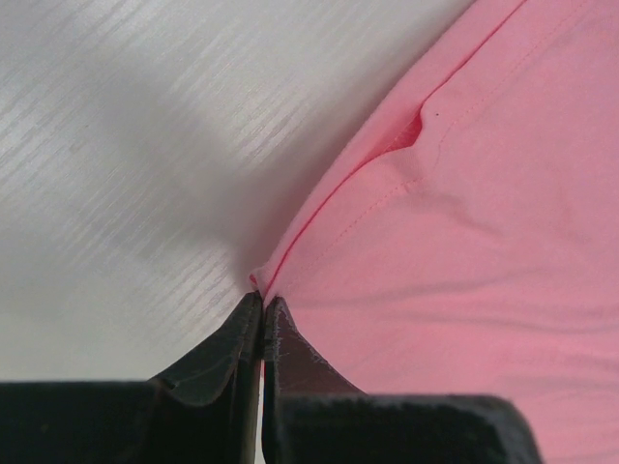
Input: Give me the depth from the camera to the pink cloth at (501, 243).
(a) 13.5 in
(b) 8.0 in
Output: b
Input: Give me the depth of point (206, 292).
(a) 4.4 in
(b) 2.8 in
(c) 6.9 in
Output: c
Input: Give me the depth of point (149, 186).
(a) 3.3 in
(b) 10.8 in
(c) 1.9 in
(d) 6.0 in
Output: d
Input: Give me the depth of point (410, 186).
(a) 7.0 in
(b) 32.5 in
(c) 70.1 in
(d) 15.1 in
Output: a
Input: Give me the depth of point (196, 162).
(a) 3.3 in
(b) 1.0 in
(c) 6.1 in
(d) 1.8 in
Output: c
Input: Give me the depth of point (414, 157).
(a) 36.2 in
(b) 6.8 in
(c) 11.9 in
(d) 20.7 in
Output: b
